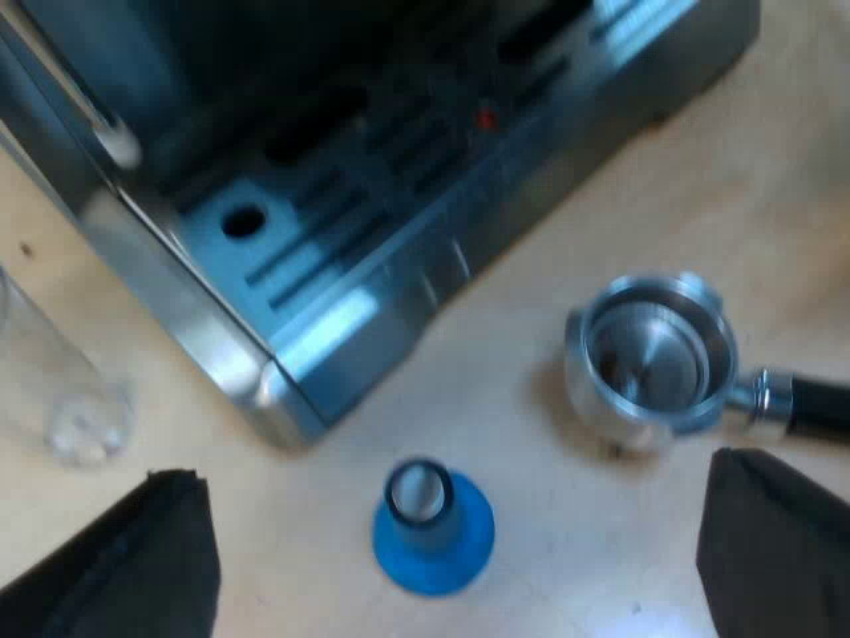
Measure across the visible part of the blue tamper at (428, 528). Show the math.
Actual size ≈ 5.0 cm
Edge pixels: (376, 510), (490, 550)
Size in pixels = √((490 - 376)² + (550 - 510)²) = 121 px
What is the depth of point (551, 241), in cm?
39.5
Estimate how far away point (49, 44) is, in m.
0.281
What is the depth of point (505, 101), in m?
0.360
